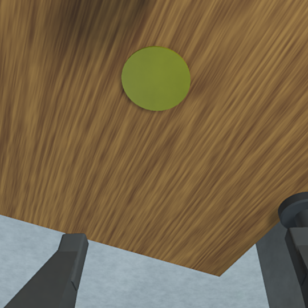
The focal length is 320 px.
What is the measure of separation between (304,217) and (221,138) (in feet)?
0.690

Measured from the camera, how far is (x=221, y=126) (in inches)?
18.46

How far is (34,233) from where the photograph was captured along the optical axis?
2.037 m

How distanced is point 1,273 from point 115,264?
84.7 cm

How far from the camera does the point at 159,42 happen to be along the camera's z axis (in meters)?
0.397

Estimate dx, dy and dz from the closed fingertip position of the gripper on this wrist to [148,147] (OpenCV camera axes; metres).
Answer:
(-0.021, -0.043, 0.376)

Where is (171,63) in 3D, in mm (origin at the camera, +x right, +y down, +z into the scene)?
(23, -117, 409)

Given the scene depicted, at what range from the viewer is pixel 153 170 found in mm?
533

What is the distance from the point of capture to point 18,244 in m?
2.120

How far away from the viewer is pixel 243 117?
0.456 m

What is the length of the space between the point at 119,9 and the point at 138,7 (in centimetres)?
2.3

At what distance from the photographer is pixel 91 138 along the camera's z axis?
498mm

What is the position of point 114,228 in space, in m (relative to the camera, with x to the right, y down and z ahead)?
(-0.079, 0.149, 0.637)

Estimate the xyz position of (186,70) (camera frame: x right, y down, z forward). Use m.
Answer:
(0.042, -0.109, 0.413)

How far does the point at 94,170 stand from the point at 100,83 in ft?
0.536

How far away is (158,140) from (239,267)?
76.04 inches

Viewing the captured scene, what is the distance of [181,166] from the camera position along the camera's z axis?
52.3 centimetres

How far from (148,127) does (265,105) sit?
0.173 meters

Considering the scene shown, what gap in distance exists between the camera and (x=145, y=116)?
0.466m
